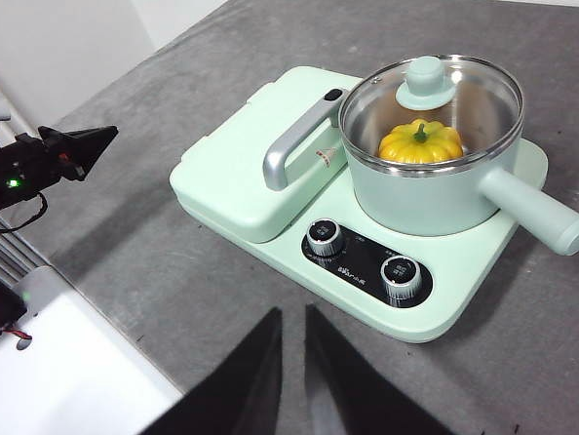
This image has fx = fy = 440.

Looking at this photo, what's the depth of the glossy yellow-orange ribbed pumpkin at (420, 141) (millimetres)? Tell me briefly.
About 421 millimeters.

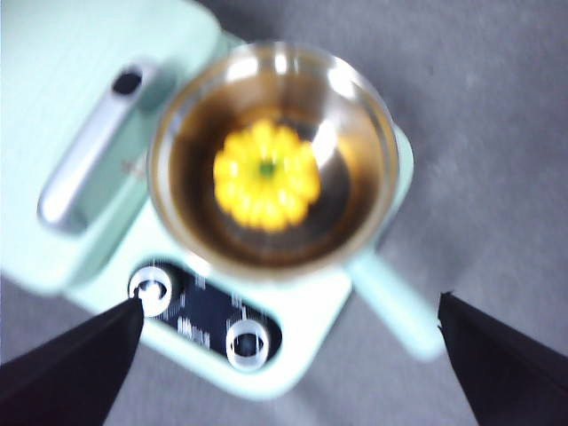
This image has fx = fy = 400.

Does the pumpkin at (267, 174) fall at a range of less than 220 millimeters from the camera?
No.

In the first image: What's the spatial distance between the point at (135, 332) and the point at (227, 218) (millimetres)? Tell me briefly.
~171 millimeters

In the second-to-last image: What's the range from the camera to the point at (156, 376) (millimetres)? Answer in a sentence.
It's 451 millimeters away.

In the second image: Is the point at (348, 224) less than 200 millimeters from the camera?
No.

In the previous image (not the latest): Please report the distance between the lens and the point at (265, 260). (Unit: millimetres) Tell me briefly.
About 461 millimeters from the camera.

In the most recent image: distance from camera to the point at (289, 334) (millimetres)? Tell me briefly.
Somewhere near 320 millimeters.

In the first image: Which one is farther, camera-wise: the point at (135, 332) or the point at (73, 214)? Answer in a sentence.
The point at (73, 214) is further away.

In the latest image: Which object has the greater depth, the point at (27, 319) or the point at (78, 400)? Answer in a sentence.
The point at (27, 319) is more distant.

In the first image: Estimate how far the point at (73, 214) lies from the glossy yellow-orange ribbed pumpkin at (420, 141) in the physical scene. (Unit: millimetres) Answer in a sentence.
They're about 511 millimeters apart.

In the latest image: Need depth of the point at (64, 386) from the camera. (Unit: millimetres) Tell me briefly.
About 87 millimeters from the camera.

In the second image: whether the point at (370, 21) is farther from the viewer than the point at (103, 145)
Yes.

